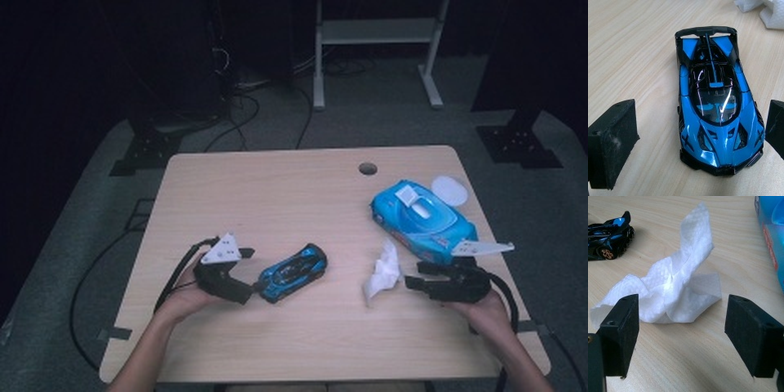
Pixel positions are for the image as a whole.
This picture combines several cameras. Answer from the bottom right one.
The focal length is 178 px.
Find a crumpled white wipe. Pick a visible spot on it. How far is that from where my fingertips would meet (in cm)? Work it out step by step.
Where the fingertips would meet: at (679, 304), depth ~ 11.2 cm
Crumpled white wipe: at (672, 285), depth ~ 13.5 cm
Forward = object depth - fingertip depth = 13.5 - 11.2 = 2.3 cm
Right of the fingertips ~ -0.3 cm
Down from the fingertips ~ -1.3 cm
Total distance = sqrt(forward**2 + right**2 + down**2) = sqrt(2.3**2 + (-0.3)**2 + (-1.3)**2) = 2.7 cm
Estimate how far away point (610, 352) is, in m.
0.069
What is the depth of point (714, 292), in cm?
16.4
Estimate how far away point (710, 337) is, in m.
0.140
